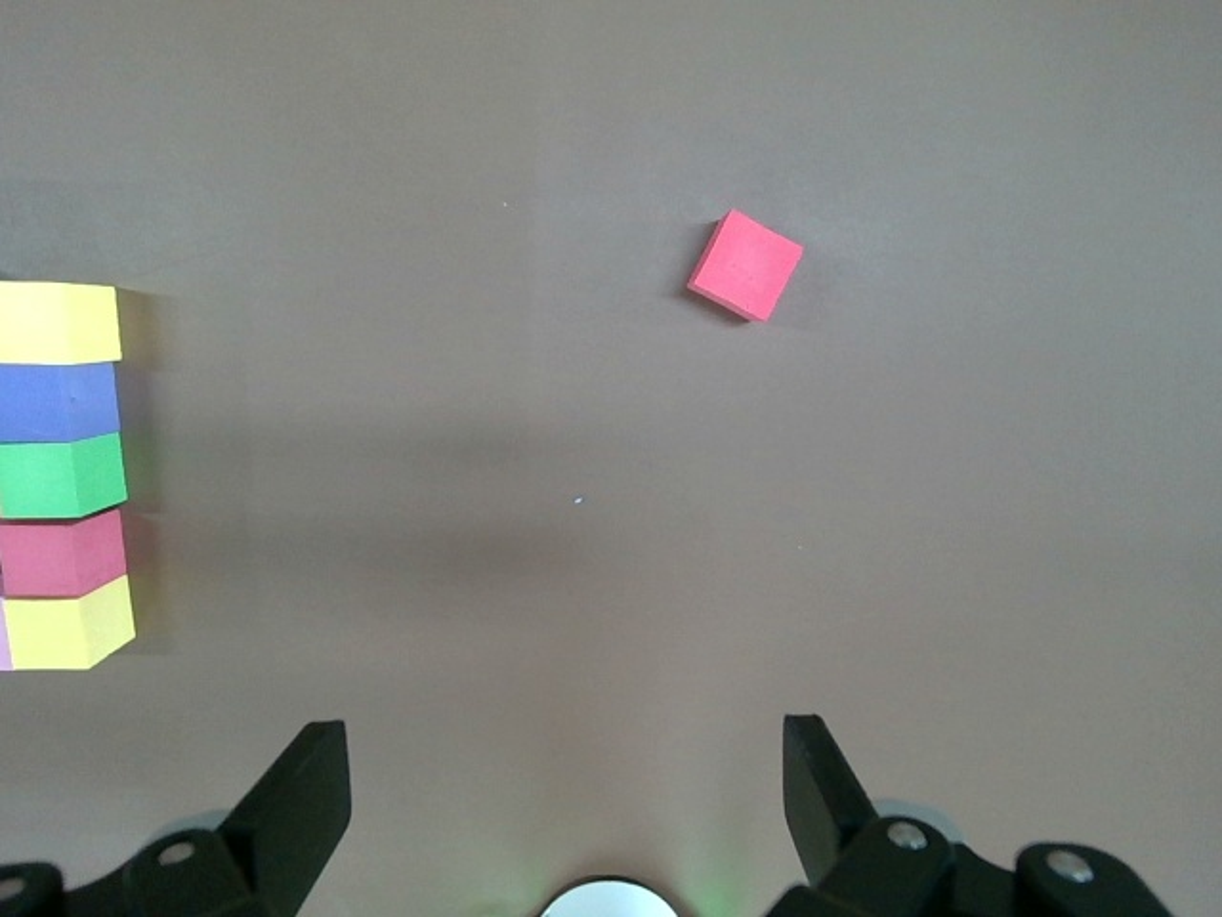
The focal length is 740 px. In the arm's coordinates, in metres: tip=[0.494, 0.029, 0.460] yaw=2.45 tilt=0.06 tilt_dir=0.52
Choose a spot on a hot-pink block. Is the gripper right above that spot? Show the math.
Hot-pink block: at (749, 262)
Where the gripper would land: (609, 436)
Offset right in the image ≈ 0.105 m
Offset up in the image ≈ 0.135 m
Image right, in the arm's axes = (cos(yaw), sin(yaw)) = (cos(2.45), sin(2.45)) = (-0.770, 0.638)
Image up, in the arm's axes = (-sin(yaw), cos(yaw)) = (-0.638, -0.770)
Move = offset right · image right + offset up · image up = 0.105 · (-0.770, 0.638) + 0.135 · (-0.638, -0.770) = (-0.167, -0.037) m
Goal = tip + move = (0.494, 0.029) + (-0.167, -0.037) = (0.327, -0.008) m
Distance to move = √((-0.167)² + (-0.037)²) = 0.171 m
Lined up (within 0.02 m)? 0.171 ≥ 0.02, so no
